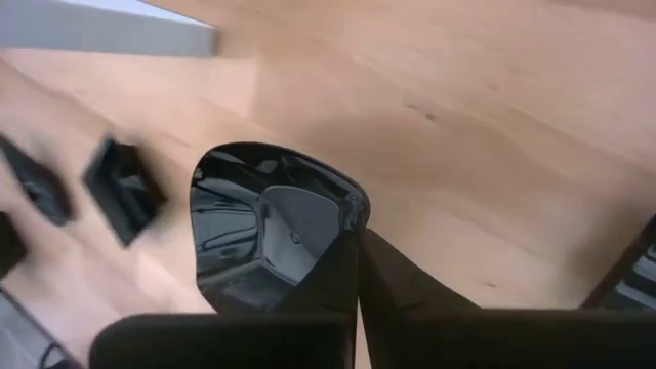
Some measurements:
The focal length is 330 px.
[request] Does the spot at (359,156) sit beyond the 20 cm mark from the camera?
A: No
B: Yes
[reply] A
[request] For the log: distance between the spot at (406,282) and the spot at (534,72)?
A: 4.1 cm
B: 8.6 cm
C: 1.9 cm
[reply] B
[request] depth of the spot at (534,72)
A: 10.8 cm
B: 21.3 cm
C: 5.5 cm
[reply] A
[request] Could you work out the distance between the spot at (491,190) and the spot at (396,38)?
A: 14.4 cm
B: 4.6 cm
C: 6.7 cm
D: 9.8 cm
[reply] C
[request] Check whether the spot at (295,148) lies at a greater depth than the spot at (396,38).
A: Yes
B: No
[reply] A
[request] Checking: how far is the spot at (564,294) from my camera right now?
A: 4.6 cm
B: 11.8 cm
C: 2.8 cm
D: 7.3 cm
[reply] B
[request] Estimate how far from the lens the spot at (491,190) is.
A: 6.3 cm
B: 12.3 cm
[reply] B
[request] Distance of the spot at (406,282) from the lens?
A: 3.1 cm
B: 10.4 cm
C: 6.9 cm
D: 4.6 cm
[reply] C
